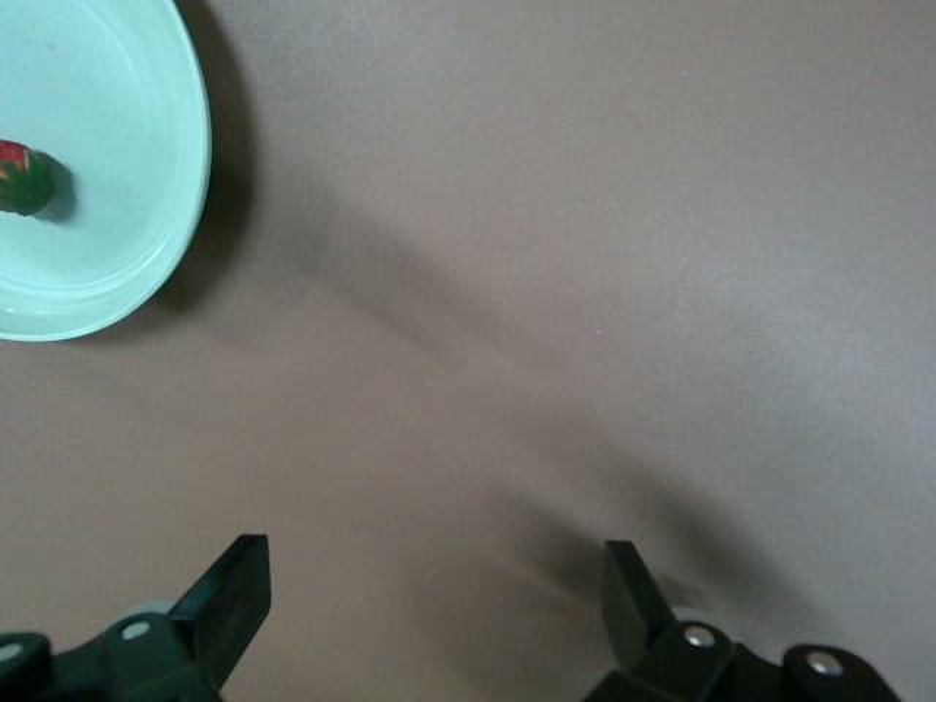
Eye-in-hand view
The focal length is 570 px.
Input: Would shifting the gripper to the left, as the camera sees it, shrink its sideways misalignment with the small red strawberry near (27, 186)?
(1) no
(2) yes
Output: 2
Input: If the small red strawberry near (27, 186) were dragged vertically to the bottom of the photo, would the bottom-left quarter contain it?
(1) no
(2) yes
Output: 2
